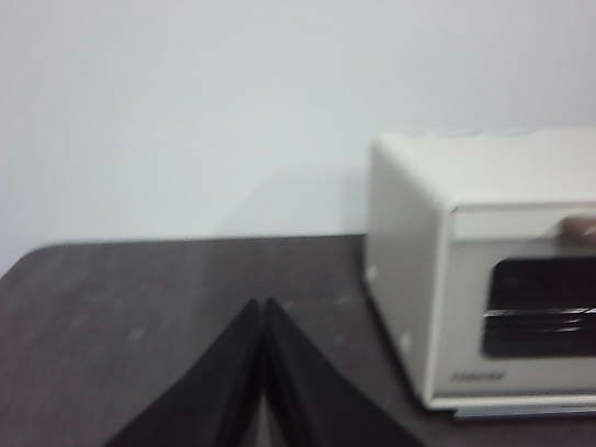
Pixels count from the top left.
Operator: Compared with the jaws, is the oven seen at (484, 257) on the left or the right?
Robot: Right
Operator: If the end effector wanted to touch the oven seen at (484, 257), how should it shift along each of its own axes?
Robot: 6.1 inches to the right, 3.8 inches down, 8.3 inches forward
